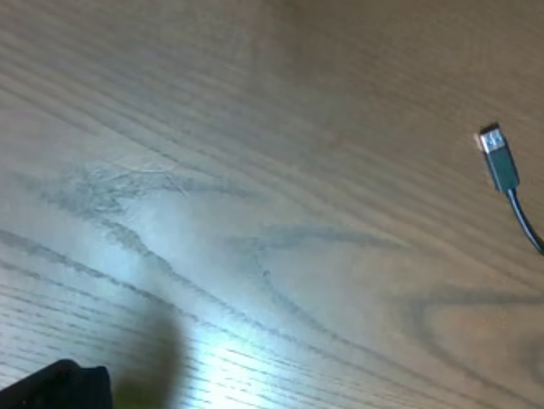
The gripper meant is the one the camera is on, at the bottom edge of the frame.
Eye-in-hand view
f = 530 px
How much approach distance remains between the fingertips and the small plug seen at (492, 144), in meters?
0.241 meters

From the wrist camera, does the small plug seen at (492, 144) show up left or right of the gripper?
right

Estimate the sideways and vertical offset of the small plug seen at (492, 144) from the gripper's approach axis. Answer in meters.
right 0.086 meters and down 0.039 meters

